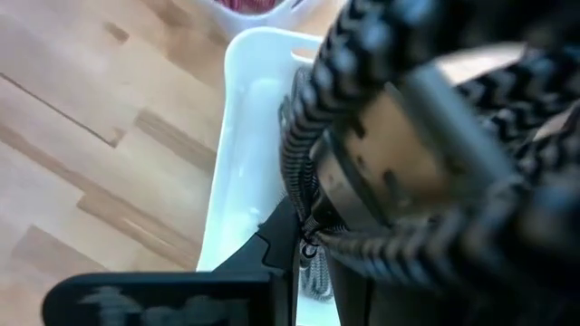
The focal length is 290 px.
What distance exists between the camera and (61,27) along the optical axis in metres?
0.25

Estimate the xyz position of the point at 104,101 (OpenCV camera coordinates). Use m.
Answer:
(-0.155, -0.051, 0.247)

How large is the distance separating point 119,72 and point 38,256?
16.7 cm

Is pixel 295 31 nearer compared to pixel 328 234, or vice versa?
pixel 328 234

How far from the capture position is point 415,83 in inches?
1.90

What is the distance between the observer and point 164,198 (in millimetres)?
250

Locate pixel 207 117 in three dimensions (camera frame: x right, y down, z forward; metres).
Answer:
(-0.069, -0.038, 0.253)

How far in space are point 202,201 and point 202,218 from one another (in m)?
0.01

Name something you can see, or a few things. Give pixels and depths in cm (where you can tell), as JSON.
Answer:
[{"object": "metal-sleeved plug", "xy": [362, 172], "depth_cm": 6.4}, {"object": "grey-black braided USB cable", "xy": [342, 70]}]

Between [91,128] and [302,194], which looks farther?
[91,128]

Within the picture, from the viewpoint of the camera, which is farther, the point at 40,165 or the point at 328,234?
the point at 40,165

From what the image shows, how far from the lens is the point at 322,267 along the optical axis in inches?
9.18

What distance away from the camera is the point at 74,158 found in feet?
0.80

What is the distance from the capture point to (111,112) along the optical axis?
247 millimetres

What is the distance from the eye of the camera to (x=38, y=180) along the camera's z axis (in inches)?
9.54

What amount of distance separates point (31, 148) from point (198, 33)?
170mm

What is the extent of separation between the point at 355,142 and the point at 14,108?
0.993 feet

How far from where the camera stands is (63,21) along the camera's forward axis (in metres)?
0.25
